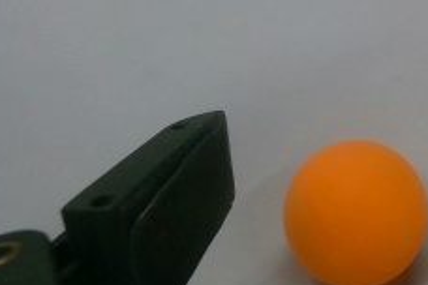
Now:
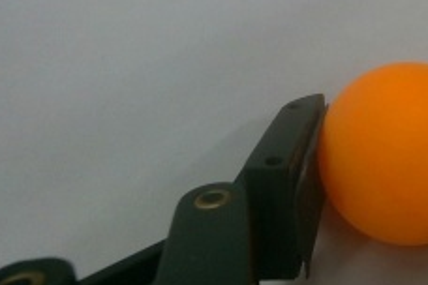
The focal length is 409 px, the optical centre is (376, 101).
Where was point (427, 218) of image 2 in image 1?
[373, 267]
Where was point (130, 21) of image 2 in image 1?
[134, 113]
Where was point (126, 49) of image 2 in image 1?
[130, 137]
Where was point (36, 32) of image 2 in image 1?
[55, 126]
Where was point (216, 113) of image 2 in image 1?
hidden
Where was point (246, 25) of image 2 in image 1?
[232, 112]
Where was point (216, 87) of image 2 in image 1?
hidden
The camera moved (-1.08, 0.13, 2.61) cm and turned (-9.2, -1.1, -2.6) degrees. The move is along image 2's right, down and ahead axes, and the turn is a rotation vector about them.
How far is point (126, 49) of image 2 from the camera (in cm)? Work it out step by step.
Same point in image 1: (130, 137)
Lens distortion: small
Corrected for the turn = (130, 137) rotated by (9.2, 1.1, 2.6) degrees = (140, 60)
Shift in x = 140 - 126 = 14 px
Pixels from centre = 140 - 376 = -236 px
Depth = (focal length · move right - pixels from centre · move ahead) / shift = (409 · (-1.08) - (-236) · 2.61) / 14 = (-441.72 - (-615.96)) / 14 = 174.24 / 14 = 12.4 cm
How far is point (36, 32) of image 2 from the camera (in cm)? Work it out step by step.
Same point in image 1: (55, 126)
Lens distortion: small
Corrected for the turn = (55, 126) rotated by (9.2, 1.1, 2.6) degrees = (66, 46)
Shift in x = 66 - 36 = 30 px
Pixels from centre = 66 - 376 = -310 px
Depth = (focal length · move right - pixels from centre · move ahead) / shift = (409 · (-1.08) - (-310) · 2.61) / 30 = (-441.72 - (-809.1)) / 30 = 367.38 / 30 = 12.2 cm
